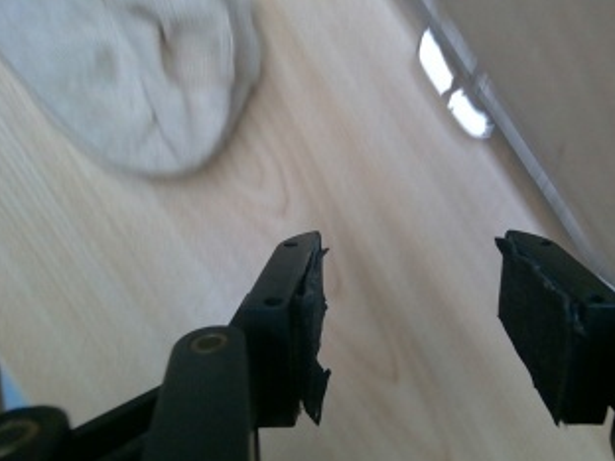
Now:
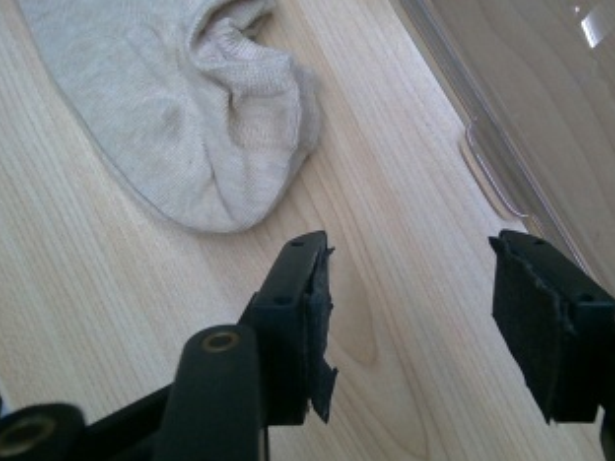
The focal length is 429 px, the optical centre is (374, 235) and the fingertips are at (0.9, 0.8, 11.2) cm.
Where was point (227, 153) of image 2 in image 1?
[166, 91]
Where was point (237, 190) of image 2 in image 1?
[181, 129]
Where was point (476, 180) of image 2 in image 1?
[429, 101]
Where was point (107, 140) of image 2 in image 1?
[43, 88]
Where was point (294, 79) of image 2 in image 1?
[225, 5]
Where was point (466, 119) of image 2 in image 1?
[415, 33]
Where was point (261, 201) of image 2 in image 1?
[207, 140]
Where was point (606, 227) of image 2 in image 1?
[570, 141]
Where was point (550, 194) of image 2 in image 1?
[510, 108]
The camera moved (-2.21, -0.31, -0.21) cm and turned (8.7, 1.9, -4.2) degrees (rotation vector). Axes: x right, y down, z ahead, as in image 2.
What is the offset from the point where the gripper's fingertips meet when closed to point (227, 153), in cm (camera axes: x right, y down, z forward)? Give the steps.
Same point in image 1: (166, 91)
Lens distortion: small
Corrected for the turn = (166, 91) rotated by (-8.7, -1.9, 4.2) degrees = (166, 144)
Disparity in x = 166 - 227 = -61 px
Pixels from centre = 166 - 374 = -208 px
Depth = (focal length * move right - pixels from centre * move ahead) / disparity = (429 * (-2.21) - (-208) * (-0.21)) / (-61) = (-948.09 - 43.68) / (-61) = -991.77 / (-61) = 16.3 cm
Right of the camera = (x - centre x) * depth / focal length = (227 - 374) * 16.3 / 429 = -5.6 cm
Down from the camera = (y - centre y) * depth / focal length = (153 - 235) * 16.3 / 429 = -3.1 cm
Offset = (right, down, depth) - fingertips = (-5.6, -3.1, 16.3) - (0.9, 0.8, 11.2) = (-6.5, -3.9, 5.1) cm
Between the fingers? no
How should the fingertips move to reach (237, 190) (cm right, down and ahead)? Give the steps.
Same point in image 1: (181, 129)
Lens distortion: small
Corrected for the turn = (181, 129) rotated by (-8.7, -1.9, 4.2) degrees = (175, 181)
Disparity in x = 175 - 237 = -62 px
Pixels from centre = 175 - 374 = -199 px
Depth = (focal length * move right - pixels from centre * move ahead) / disparity = (429 * (-2.21) - (-199) * (-0.21)) / (-62) = (-948.09 - 41.79) / (-62) = -989.88 / (-62) = 16.0 cm
Right of the camera = (x - centre x) * depth / focal length = (237 - 374) * 16.0 / 429 = -5.1 cm
Down from the camera = (y - centre y) * depth / focal length = (190 - 235) * 16.0 / 429 = -1.7 cm
Offset = (right, down, depth) - fingertips = (-5.1, -1.7, 16.0) - (0.9, 0.8, 11.2) = (-6.0, -2.5, 4.8) cm
Between the fingers? no
